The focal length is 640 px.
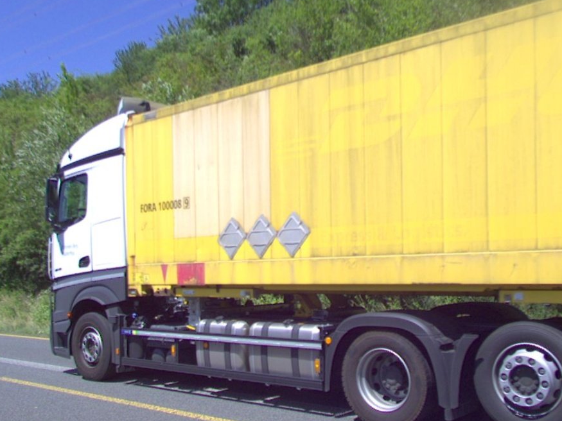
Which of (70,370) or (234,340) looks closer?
(234,340)

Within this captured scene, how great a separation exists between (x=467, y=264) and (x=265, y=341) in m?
2.47

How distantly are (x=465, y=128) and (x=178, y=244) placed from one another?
3.86 m

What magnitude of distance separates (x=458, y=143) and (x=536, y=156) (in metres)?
0.67

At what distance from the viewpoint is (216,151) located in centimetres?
749

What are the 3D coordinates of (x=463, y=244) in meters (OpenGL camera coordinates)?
(1.56, -0.29, -5.48)

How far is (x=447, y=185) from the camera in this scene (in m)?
5.57

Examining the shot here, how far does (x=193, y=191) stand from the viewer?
779 cm

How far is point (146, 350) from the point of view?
8.30 metres

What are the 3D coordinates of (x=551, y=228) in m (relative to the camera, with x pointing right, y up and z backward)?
(2.10, -0.14, -5.01)

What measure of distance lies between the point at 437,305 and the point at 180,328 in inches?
120

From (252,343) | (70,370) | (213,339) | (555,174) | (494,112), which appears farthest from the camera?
(70,370)

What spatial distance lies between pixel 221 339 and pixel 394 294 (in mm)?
2073

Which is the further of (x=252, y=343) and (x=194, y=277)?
(x=194, y=277)

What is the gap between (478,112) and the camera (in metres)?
5.49

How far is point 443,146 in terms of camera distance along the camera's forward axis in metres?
5.64

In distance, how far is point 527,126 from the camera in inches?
204

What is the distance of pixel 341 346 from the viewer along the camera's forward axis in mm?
6235

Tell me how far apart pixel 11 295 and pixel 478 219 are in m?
23.1

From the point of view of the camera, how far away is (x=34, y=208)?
22.5 meters

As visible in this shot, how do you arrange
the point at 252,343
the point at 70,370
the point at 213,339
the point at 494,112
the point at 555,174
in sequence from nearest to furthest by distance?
the point at 555,174 < the point at 494,112 < the point at 252,343 < the point at 213,339 < the point at 70,370

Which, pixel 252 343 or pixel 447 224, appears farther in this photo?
pixel 252 343

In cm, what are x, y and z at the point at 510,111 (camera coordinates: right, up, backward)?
(185, 76, -529)
